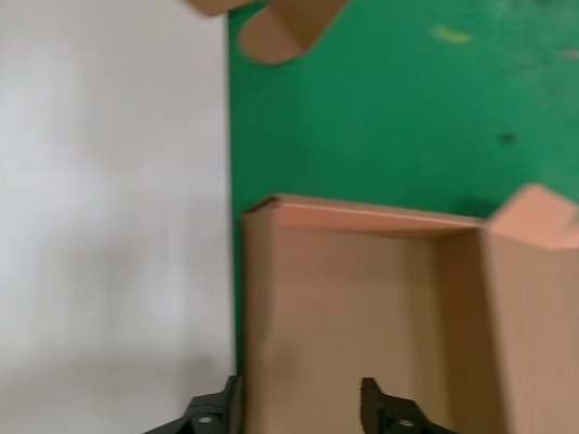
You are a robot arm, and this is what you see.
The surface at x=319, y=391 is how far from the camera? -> 10.6 inches
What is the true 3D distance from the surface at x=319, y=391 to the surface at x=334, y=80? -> 9.6 inches
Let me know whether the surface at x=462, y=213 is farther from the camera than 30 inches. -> no
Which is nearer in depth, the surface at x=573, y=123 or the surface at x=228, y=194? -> the surface at x=228, y=194
